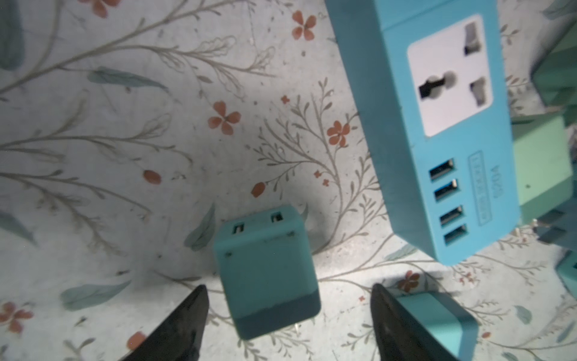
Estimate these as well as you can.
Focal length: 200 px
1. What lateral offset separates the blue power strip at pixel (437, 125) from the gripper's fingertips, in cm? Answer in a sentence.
The left/right gap between the gripper fingers and the blue power strip at pixel (437, 125) measures 6.2 cm to the right.
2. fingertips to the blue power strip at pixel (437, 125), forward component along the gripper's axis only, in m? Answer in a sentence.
The forward distance from the fingertips along the gripper's pointing direction to the blue power strip at pixel (437, 125) is 0.021 m.
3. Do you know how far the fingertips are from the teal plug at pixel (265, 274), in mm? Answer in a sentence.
The distance from the fingertips to the teal plug at pixel (265, 274) is 17 mm.
